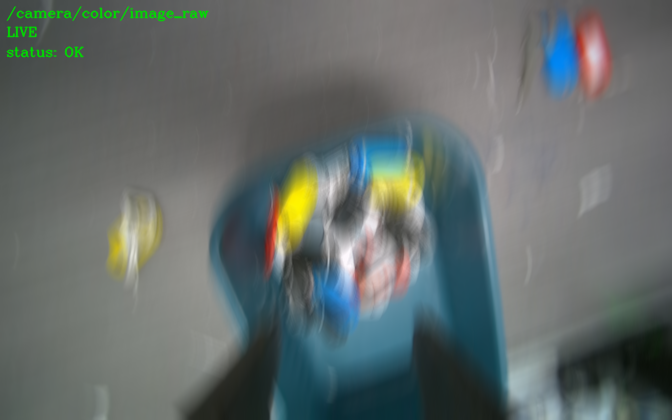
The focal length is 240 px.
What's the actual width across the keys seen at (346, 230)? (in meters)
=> 0.022
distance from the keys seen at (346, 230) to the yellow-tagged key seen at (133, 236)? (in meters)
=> 0.164
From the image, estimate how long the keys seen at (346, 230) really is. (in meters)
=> 0.046
